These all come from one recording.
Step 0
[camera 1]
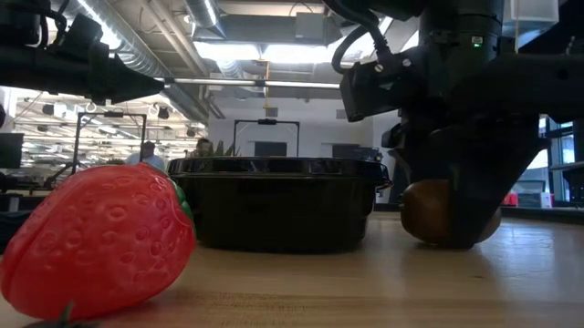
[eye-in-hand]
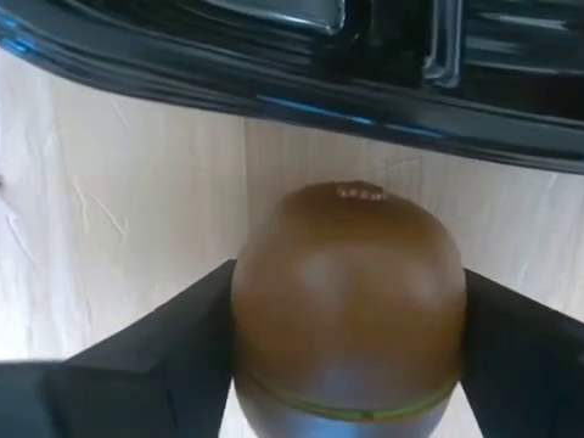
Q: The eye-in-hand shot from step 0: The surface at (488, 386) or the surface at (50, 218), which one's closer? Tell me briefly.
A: The surface at (488, 386).
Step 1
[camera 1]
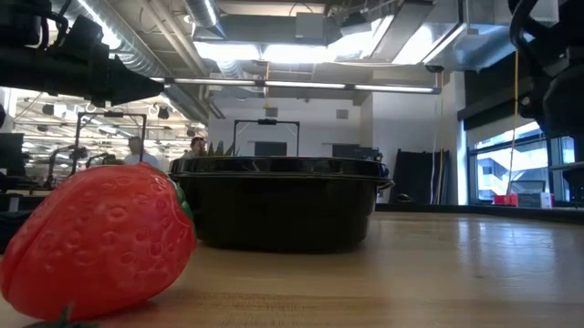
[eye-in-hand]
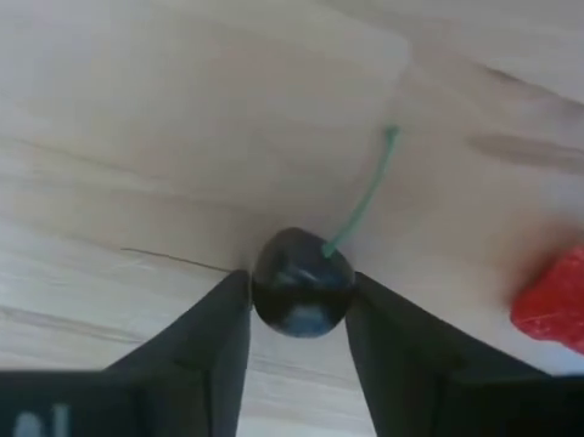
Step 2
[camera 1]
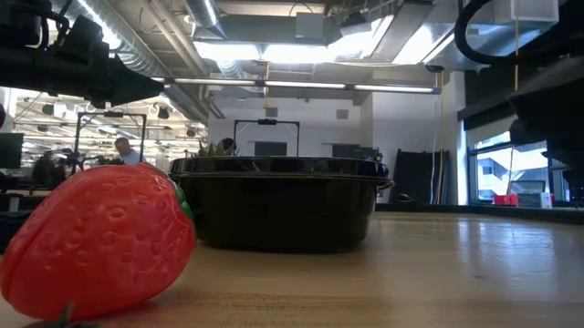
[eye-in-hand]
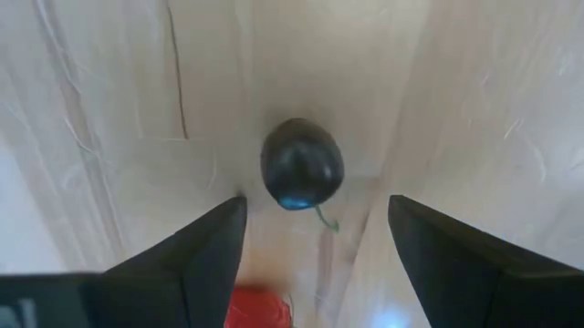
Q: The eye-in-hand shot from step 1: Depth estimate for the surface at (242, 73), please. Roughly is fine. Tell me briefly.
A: It's 8cm away.
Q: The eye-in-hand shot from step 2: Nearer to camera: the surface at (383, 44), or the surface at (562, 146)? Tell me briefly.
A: The closer one is the surface at (383, 44).
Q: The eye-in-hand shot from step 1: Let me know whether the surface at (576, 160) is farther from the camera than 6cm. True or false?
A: True
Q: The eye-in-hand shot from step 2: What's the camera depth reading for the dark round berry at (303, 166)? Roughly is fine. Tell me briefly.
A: 9cm or so.
